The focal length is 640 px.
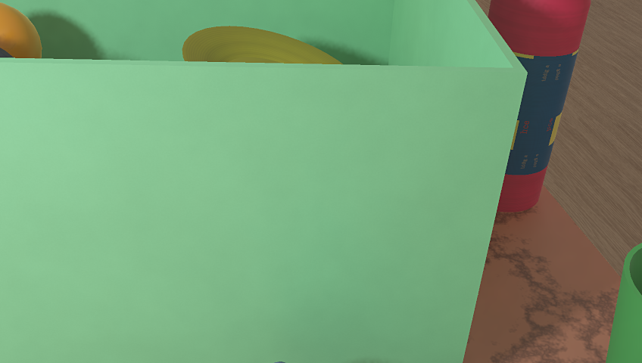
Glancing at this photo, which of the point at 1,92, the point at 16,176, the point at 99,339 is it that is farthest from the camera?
the point at 99,339

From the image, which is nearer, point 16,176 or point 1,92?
point 1,92

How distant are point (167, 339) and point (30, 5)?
450 millimetres

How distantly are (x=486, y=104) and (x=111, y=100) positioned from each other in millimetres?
176

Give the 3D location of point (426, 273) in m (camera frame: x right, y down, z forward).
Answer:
(0.059, 0.052, 0.361)

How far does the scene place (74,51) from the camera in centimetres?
69.7

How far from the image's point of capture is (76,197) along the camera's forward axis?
0.327 meters

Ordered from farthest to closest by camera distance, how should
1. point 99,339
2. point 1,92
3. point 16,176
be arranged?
point 99,339, point 16,176, point 1,92

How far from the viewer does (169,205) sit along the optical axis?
331 millimetres

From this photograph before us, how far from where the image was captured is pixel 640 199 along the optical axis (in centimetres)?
184.6

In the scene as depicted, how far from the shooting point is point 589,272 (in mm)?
515

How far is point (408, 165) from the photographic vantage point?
1.054 feet

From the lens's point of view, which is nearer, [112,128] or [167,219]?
[112,128]

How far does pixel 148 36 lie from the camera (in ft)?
2.263

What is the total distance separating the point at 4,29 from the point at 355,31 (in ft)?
1.124

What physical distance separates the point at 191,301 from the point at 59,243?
0.259ft

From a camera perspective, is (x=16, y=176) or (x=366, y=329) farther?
(x=366, y=329)

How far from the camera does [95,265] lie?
0.352 meters

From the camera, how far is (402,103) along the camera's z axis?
0.992ft

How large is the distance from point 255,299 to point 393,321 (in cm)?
8.3

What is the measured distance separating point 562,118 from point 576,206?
0.559 metres

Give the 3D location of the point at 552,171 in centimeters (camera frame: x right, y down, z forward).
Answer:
(70.7, -3.1, 196.0)

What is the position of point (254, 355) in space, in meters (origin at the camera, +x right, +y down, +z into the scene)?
(-0.041, 0.107, 0.394)
